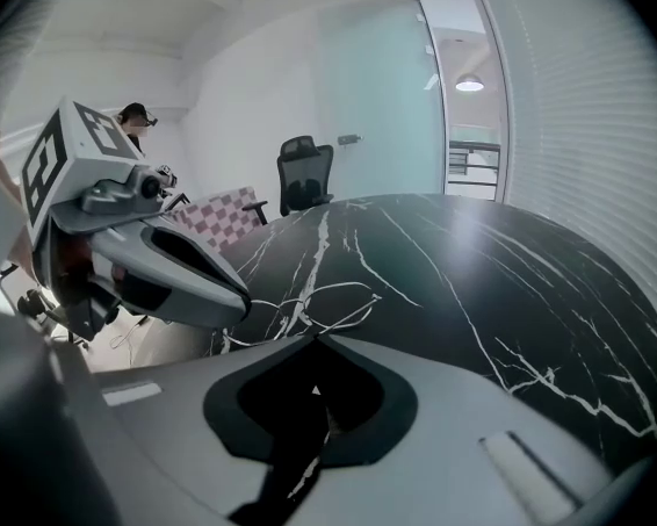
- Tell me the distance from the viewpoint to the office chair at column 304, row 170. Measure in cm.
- 133 centimetres, roughly.
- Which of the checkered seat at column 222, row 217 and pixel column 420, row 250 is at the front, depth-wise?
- The closer one is pixel column 420, row 250.
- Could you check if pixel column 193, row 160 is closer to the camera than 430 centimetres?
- yes
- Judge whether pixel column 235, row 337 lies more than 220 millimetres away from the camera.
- no
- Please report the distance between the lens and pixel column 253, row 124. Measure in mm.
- Its depth is about 1431 millimetres.
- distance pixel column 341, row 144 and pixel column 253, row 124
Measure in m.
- Somewhere around 1.00 metres.
